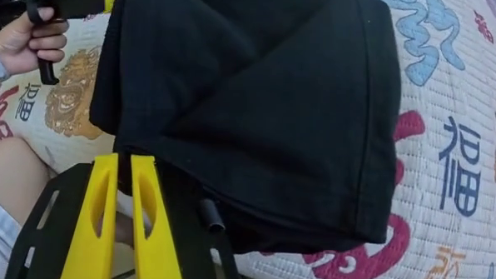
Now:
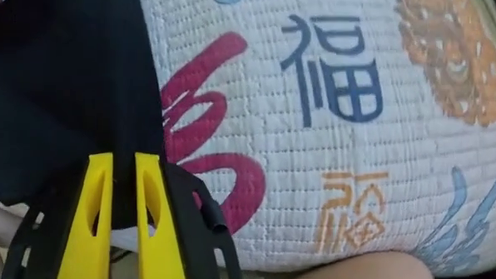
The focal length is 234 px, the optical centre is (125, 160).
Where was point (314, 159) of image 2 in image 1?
[438, 234]
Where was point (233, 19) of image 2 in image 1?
[418, 100]
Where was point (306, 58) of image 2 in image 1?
[452, 156]
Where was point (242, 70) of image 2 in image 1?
[419, 148]
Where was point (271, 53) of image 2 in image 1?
[436, 143]
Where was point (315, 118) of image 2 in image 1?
[446, 204]
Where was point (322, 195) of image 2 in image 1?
[432, 262]
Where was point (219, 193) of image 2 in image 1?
[378, 245]
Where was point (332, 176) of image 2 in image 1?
[442, 250]
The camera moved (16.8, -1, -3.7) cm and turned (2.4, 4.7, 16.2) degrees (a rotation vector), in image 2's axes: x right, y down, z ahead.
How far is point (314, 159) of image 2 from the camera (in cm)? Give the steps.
Same point in image 1: (438, 234)
Lens distortion: too large to triangulate
Depth by eye ≈ 14.5 cm
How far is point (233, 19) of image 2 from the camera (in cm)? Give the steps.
Same point in image 1: (418, 100)
Lens distortion: too large to triangulate
Depth by eye ≈ 17.7 cm
